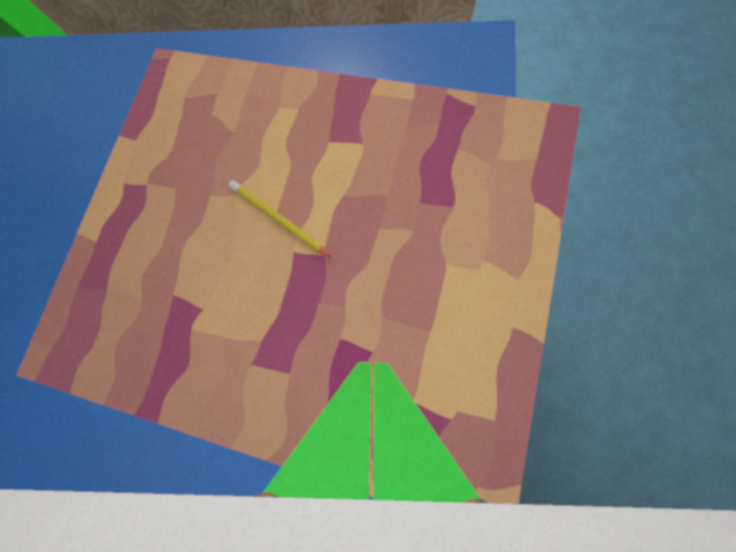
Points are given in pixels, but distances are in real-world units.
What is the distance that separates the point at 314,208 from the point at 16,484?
33.0cm

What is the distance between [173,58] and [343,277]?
0.971 ft

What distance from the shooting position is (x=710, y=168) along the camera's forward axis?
96.1 cm

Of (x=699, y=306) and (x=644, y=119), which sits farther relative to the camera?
(x=644, y=119)

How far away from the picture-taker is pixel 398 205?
26.3 centimetres

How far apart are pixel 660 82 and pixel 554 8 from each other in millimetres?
451

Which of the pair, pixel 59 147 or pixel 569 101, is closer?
pixel 59 147

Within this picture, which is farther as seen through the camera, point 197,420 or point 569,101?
point 569,101

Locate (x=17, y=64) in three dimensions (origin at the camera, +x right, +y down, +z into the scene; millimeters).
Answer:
(-385, -232, 340)

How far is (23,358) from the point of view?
0.892 ft

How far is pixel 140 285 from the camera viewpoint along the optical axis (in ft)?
0.896

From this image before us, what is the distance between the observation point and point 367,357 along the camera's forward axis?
0.793ft

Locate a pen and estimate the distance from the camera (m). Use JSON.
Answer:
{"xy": [278, 219], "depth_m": 0.264}

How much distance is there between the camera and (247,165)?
0.286 meters

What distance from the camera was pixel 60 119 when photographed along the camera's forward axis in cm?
31.9

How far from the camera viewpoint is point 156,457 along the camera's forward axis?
24.4 cm

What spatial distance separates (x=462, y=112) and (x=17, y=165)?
44.1 centimetres

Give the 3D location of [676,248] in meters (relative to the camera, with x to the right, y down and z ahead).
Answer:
(0.924, -0.081, 0.926)
